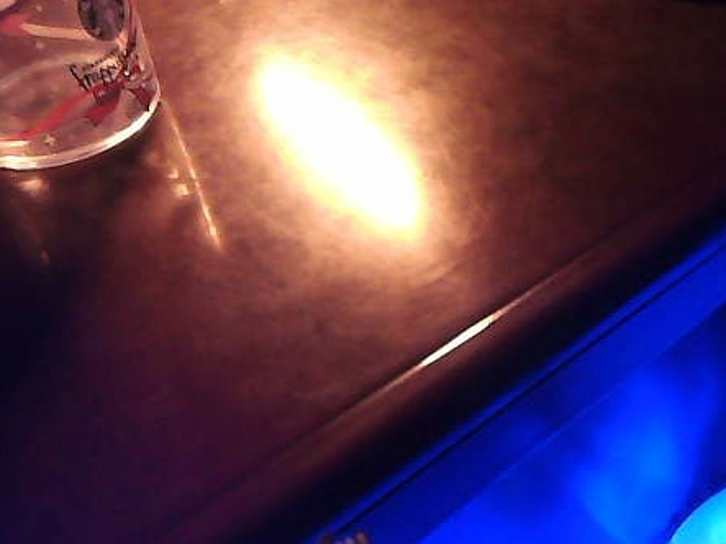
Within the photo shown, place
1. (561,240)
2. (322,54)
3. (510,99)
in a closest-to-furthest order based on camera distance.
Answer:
(561,240) < (510,99) < (322,54)

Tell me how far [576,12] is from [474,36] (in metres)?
0.049

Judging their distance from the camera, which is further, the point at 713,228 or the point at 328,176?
the point at 328,176

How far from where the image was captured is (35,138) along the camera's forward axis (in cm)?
26.8

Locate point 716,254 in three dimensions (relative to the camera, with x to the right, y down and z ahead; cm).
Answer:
(11.7, -0.6, 24.0)

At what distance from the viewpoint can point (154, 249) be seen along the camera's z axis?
0.240 m

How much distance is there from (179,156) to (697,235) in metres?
0.180

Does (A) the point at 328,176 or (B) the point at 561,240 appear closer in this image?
(B) the point at 561,240

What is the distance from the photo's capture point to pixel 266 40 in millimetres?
327

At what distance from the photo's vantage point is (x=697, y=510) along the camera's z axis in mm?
807

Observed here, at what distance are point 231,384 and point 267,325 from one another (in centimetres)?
2.1

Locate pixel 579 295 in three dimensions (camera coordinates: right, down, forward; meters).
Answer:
(0.063, 0.007, 0.213)

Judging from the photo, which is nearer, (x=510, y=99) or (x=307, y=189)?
(x=307, y=189)

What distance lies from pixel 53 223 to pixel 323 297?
99 mm

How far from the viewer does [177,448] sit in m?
0.188

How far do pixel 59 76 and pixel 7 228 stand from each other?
0.054 metres

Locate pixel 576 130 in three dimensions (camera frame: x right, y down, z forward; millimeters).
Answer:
(77, -51, 265)

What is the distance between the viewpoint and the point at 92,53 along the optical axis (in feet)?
0.858

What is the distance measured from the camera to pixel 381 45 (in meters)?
0.317

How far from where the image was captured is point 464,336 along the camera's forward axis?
0.204 meters

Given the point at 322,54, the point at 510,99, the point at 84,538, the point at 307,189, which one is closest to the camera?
the point at 84,538

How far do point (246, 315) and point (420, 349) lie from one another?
0.170 ft

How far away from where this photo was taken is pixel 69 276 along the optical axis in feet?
0.770
